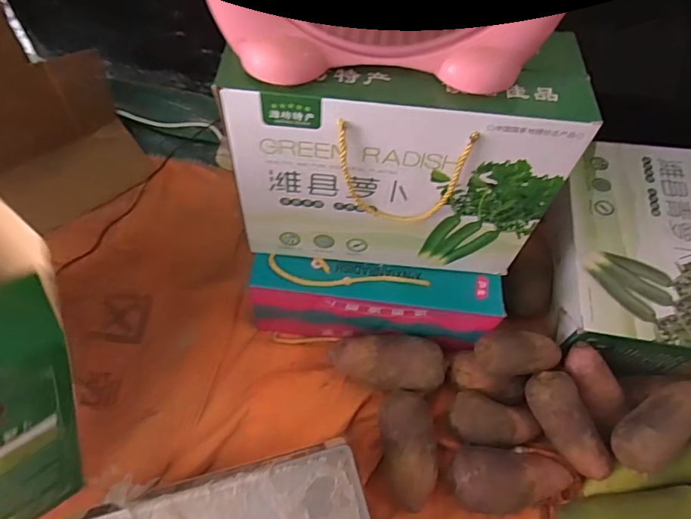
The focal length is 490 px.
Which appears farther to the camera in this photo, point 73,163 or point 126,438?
point 73,163

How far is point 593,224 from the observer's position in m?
0.726

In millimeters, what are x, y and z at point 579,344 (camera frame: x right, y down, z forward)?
(314, 114, 658)

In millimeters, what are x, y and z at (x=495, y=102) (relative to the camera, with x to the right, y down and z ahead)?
(140, -147, 458)

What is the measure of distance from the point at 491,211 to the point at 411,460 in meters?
0.319

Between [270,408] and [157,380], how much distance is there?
0.558ft

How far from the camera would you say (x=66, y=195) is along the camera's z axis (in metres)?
0.836

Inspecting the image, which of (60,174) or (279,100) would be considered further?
(60,174)

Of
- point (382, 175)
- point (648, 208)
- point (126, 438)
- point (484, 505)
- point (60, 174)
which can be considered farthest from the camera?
point (60, 174)

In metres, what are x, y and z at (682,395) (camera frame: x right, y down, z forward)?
(0.428, 0.173, 0.623)

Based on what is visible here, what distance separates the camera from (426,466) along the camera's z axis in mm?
610

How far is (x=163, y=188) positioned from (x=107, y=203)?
0.096m

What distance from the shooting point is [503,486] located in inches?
23.59

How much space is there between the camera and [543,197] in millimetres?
539

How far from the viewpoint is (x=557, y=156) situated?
1.603 ft

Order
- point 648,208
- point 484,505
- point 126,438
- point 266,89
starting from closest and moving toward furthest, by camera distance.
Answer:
point 266,89, point 484,505, point 126,438, point 648,208

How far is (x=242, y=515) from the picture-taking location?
0.526 metres

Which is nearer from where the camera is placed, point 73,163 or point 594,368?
point 594,368

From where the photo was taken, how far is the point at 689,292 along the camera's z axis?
0.674 m

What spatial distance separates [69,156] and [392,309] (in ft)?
2.124

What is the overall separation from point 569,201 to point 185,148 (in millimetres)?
681

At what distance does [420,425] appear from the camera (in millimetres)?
630

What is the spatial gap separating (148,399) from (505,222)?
1.765 ft
